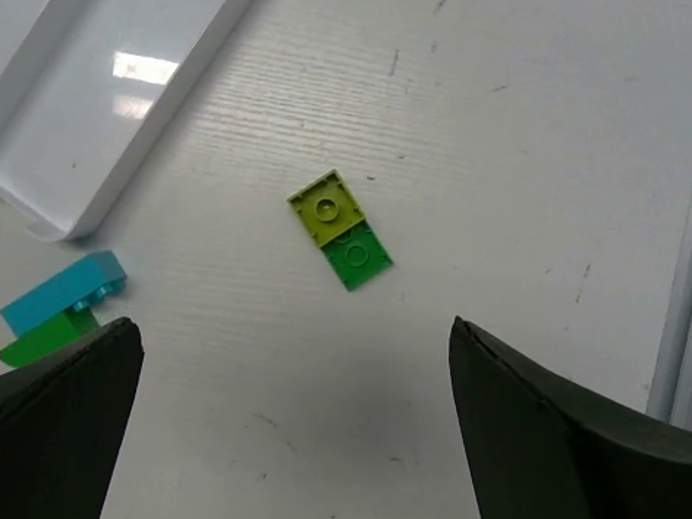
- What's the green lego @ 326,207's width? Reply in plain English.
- 32 mm wide.
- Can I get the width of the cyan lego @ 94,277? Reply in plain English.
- My estimate is 21 mm.
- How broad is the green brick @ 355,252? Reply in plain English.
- Approximately 31 mm.
